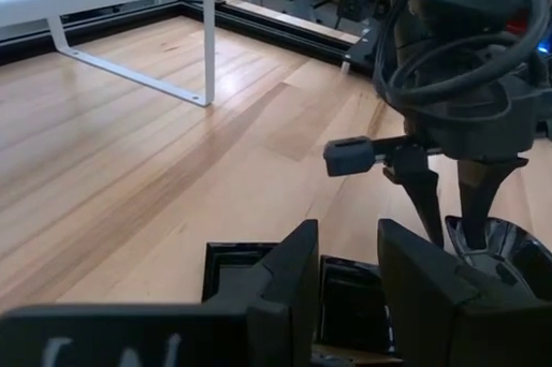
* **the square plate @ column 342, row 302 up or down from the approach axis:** down
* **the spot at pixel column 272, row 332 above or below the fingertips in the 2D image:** below
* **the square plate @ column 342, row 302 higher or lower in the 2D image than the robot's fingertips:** lower
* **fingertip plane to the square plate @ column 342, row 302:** 86 millimetres
